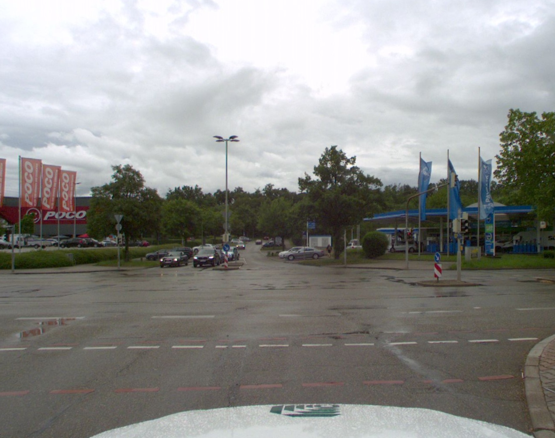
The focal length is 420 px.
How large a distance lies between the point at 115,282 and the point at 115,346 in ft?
53.2

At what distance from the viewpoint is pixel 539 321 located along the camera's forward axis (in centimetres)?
857

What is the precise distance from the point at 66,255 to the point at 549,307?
127 feet

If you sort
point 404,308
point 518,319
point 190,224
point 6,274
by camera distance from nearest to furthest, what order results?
point 518,319, point 404,308, point 6,274, point 190,224

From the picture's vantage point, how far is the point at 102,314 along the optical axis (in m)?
10.6

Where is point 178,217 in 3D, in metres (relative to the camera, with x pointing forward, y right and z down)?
(63.97, -14.60, -0.06)

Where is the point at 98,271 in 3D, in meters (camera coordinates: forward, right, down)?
(33.64, -13.88, 4.10)

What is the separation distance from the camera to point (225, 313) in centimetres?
1029

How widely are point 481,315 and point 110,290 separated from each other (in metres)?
13.7

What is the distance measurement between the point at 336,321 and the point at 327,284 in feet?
31.0

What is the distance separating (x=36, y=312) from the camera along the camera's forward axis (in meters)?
11.2

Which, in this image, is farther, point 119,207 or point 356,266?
point 119,207

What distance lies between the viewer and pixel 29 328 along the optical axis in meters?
8.78

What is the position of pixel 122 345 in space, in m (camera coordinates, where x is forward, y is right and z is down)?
(7.10, -2.58, 2.09)

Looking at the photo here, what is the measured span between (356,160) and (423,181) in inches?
270

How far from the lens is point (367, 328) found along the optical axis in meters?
8.04

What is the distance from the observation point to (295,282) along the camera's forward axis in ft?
64.7

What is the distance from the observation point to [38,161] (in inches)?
1454

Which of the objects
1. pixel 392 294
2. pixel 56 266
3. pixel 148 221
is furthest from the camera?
pixel 148 221

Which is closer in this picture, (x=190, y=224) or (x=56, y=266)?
(x=56, y=266)

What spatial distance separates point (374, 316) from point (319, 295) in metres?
4.65

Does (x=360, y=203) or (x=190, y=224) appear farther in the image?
(x=190, y=224)

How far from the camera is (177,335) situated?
7.72m
